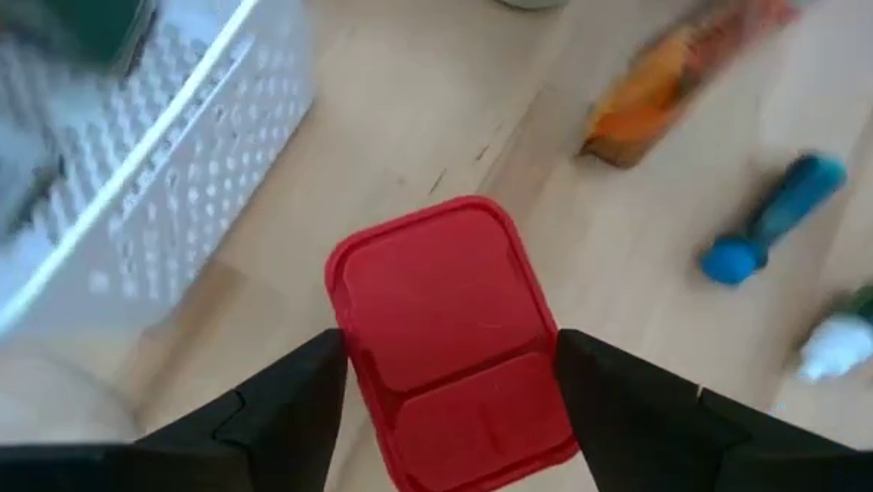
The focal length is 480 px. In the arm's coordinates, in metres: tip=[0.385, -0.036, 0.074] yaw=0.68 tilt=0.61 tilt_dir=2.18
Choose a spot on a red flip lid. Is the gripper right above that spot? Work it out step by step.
Red flip lid: at (452, 348)
Where the gripper would land: (455, 354)
Offset right in the picture ≈ -0.001 m
Offset up in the picture ≈ 0.001 m
Picture right, in the arm's axes = (cos(yaw), sin(yaw)) = (cos(0.68), sin(0.68)) = (0.778, 0.629)
Picture up, in the arm's axes = (-sin(yaw), cos(yaw)) = (-0.629, 0.778)
Move = offset right × picture right + offset up × picture up = -0.001 × (0.778, 0.629) + 0.001 × (-0.629, 0.778) = (-0.001, 0.000) m
New position = tip + move = (0.385, -0.036) + (-0.001, 0.000) = (0.384, -0.036) m
Length of the move = √((-0.001)² + 0.000²) = 0.001 m
Lined up (within 0.02 m)? 0.001 < 0.02, so yes
